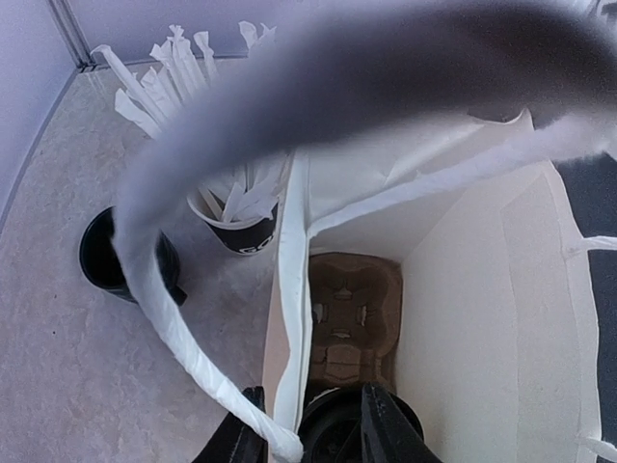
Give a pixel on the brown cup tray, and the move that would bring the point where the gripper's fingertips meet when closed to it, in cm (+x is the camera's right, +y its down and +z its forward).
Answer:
(352, 313), offset (4.4, 3.6, 26.2)

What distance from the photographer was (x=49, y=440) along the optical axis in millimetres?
271

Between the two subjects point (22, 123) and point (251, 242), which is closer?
point (251, 242)

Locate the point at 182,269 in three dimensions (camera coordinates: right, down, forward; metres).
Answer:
(-0.145, 0.043, 0.370)

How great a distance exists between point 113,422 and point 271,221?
288mm

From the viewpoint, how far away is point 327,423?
18.4 centimetres

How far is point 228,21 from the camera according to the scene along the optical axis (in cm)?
53.1

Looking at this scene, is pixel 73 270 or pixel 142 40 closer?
pixel 73 270

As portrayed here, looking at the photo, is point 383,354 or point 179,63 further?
point 383,354

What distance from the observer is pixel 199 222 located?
39.6 centimetres

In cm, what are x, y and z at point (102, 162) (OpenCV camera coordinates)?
(-30.4, -10.2, 43.0)

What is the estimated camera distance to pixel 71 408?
0.960 ft

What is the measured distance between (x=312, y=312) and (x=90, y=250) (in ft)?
0.80

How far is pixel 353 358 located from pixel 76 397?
1.065 ft

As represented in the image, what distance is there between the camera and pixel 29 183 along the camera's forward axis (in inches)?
16.32

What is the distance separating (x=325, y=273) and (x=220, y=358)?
0.14 meters

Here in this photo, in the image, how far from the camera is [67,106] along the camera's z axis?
48.3cm

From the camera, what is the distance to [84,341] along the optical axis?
12.89 inches
